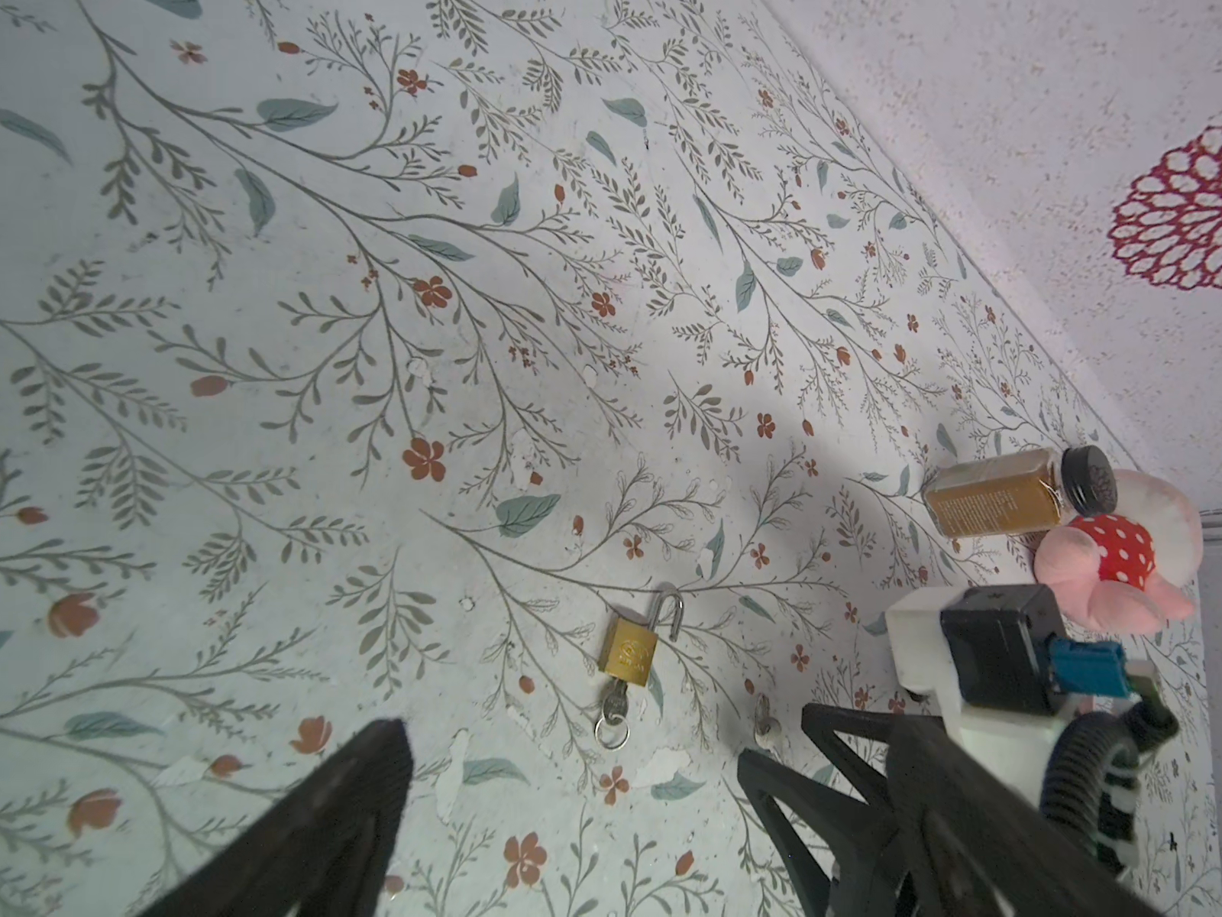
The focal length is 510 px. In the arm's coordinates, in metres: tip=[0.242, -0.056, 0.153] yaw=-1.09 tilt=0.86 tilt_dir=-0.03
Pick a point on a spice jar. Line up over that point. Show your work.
Spice jar: at (1021, 491)
Where the gripper would land: (471, 663)
Error right in the image ≈ 0.340 m
Error up in the image ≈ 0.087 m
Image right, in the arm's axes = (cos(yaw), sin(yaw)) = (cos(-1.09), sin(-1.09)) = (0.462, -0.887)
Image up, in the arm's axes = (-sin(yaw), cos(yaw)) = (0.887, 0.462)
Move = error right · image right + error up · image up = 0.340 · (0.462, -0.887) + 0.087 · (0.887, 0.462) = (0.234, -0.261) m
Goal = tip + move = (0.242, -0.056) + (0.234, -0.261) = (0.476, -0.317) m
Distance to move = √(0.234² + (-0.261)²) = 0.351 m
Lined up before the move (within 0.02 m)? 0.351 ≥ 0.02, so no
